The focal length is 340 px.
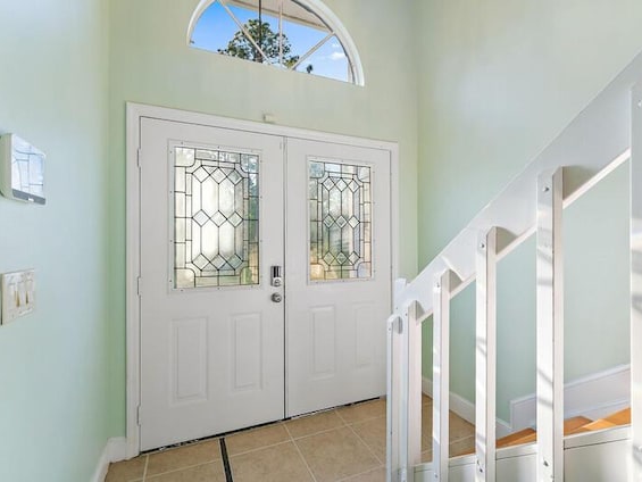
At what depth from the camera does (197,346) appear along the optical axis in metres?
2.24

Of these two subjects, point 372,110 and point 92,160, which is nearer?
point 92,160

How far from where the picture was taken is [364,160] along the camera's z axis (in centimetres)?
277

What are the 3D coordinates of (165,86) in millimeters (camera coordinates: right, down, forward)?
(-975, -966, 2170)

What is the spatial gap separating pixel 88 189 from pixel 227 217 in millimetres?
819

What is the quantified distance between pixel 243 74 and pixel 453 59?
1.59m

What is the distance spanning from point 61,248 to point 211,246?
1.00m

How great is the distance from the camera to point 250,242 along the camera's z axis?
7.86ft

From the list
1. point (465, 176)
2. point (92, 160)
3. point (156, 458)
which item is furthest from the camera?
point (465, 176)

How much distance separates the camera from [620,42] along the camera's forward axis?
1674 mm

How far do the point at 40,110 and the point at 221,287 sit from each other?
55.6 inches

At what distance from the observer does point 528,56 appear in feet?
6.86

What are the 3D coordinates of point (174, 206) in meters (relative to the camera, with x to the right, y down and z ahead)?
(-0.92, -0.22, 2.18)

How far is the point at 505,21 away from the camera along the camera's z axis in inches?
88.2

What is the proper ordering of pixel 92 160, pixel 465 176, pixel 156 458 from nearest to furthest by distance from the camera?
pixel 92 160
pixel 156 458
pixel 465 176

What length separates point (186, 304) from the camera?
2218 millimetres

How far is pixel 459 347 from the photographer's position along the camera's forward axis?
2585mm

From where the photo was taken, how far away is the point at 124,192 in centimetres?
208

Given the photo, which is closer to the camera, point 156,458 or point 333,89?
point 156,458

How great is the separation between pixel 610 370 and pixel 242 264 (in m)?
2.16

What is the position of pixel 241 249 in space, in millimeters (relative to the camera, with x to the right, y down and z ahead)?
(-546, 58, 2374)

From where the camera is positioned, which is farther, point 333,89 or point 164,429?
point 333,89

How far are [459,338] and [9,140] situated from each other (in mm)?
2692
